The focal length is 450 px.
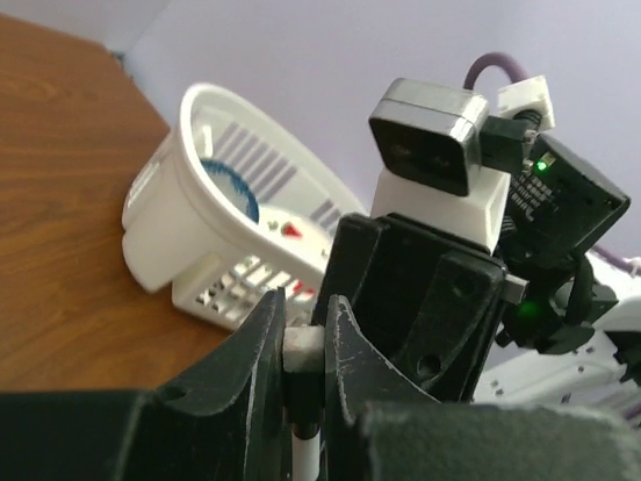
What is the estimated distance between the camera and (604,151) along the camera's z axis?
646 mm

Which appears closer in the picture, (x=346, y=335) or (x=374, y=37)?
(x=346, y=335)

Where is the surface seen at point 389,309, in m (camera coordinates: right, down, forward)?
(0.030, 0.029, 0.194)

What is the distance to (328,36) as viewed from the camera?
0.754 m

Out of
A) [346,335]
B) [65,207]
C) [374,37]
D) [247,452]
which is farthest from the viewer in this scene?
[374,37]

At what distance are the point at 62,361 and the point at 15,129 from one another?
29.1cm

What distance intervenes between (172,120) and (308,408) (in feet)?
2.816

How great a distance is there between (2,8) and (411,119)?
0.728 m

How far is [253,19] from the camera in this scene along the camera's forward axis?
79.0 centimetres

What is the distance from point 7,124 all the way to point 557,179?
0.555 metres

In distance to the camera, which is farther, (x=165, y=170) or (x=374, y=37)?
(x=374, y=37)

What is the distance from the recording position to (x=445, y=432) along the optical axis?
1.27 inches

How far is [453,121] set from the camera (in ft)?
0.556

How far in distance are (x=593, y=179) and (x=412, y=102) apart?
0.353 feet

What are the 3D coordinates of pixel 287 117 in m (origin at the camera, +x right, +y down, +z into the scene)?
(-0.059, -0.218, 0.804)

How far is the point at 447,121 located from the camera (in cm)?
17.0

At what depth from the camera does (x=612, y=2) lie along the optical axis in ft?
1.995

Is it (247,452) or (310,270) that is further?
(310,270)

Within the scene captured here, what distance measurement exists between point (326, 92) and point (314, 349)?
71.4 centimetres

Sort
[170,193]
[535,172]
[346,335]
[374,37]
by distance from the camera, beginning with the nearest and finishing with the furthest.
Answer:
[346,335] < [535,172] < [170,193] < [374,37]

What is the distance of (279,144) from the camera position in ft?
2.401

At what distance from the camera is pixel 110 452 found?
33 millimetres

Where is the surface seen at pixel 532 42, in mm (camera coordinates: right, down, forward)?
(314, -294, 652)
